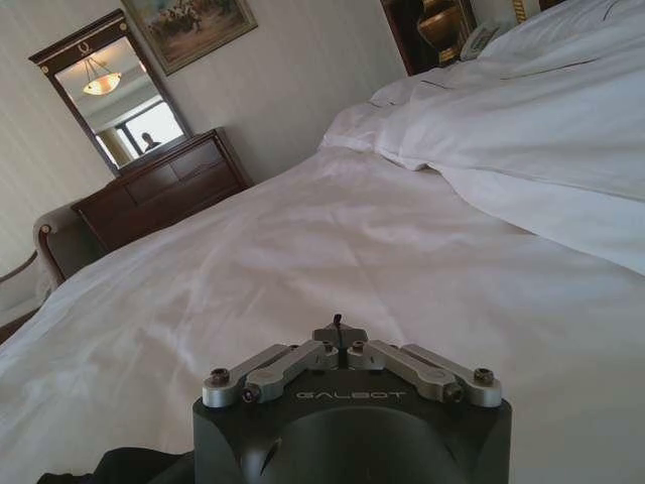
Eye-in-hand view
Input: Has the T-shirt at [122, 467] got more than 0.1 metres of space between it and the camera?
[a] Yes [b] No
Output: [a]
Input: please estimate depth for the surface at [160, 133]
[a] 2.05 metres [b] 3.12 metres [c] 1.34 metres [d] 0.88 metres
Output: [b]
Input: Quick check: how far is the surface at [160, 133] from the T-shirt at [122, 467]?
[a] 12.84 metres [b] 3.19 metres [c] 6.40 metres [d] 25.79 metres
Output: [b]
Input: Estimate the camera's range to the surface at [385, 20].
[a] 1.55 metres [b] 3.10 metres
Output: [b]
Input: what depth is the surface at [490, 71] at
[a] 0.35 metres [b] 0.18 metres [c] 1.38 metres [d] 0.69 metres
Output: [d]
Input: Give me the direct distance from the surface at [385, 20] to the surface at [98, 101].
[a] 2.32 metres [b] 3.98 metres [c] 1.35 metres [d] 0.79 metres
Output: [a]
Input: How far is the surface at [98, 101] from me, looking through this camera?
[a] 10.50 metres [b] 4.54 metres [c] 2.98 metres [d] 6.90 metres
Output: [c]
